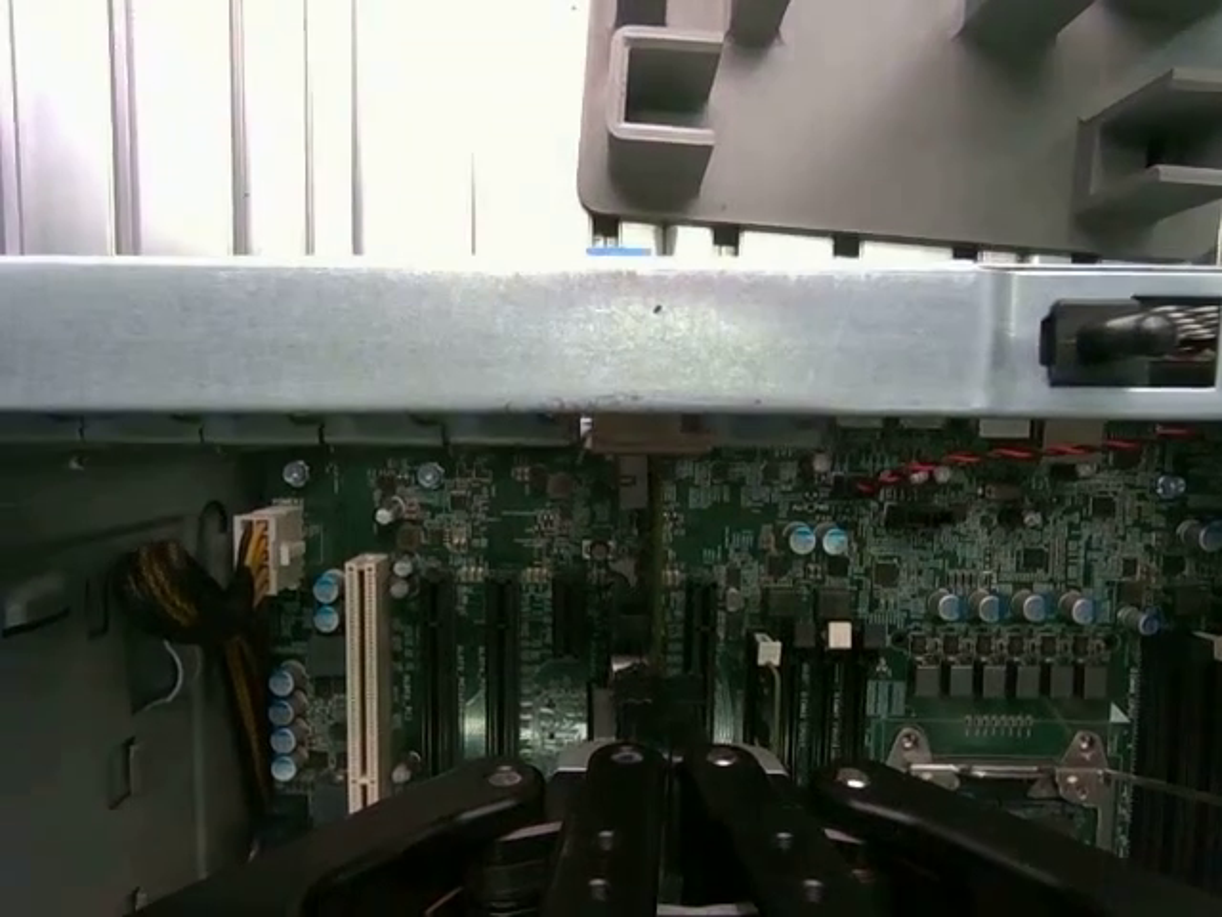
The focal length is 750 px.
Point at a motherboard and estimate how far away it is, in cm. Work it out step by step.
Position in the image: (930, 600)
Edge pixels: (274, 621), (1156, 639)
Apparent size = sqrt((1156 - 274)^2 + (639 - 621)^2) = 882 px
Physical size: about 27.7 cm
Depth = focal length * physical size / apparent size = 750 * 27.7 / 882 = 23.6 cm
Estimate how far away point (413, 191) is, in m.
0.24
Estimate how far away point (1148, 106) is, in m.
0.21
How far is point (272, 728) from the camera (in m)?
0.23
